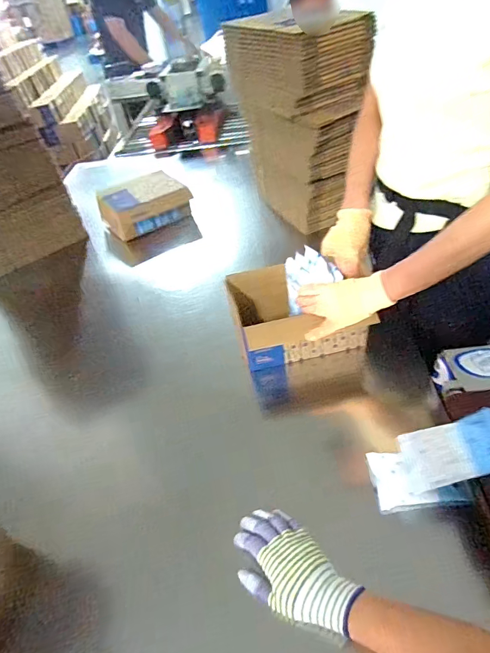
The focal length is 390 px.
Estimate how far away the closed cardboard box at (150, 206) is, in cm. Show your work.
Edge pixels: (103, 222), (189, 189)
Real span ≈ 29.1 cm
Span in the image = √((189 - 103)² + (222 - 189)²) = 92 px
Distance = focal length × real span / span in the image = 390 × 29.1 / 92 = 123.4 cm
